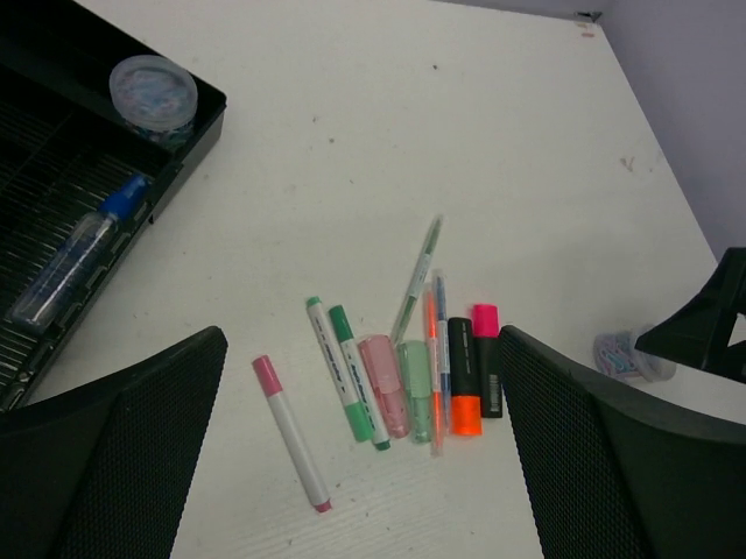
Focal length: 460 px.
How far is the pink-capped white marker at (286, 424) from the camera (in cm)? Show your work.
Real size ≈ 12.2 cm
Edges: (258, 358), (325, 512)
Size in the image = sqrt((325 - 258)^2 + (512 - 358)^2) = 168 px
Depth = focal length * real size / size in the image = 460 * 12.2 / 168 = 33.4 cm
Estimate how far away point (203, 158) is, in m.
0.386
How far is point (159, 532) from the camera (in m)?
0.106
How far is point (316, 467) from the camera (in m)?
0.340
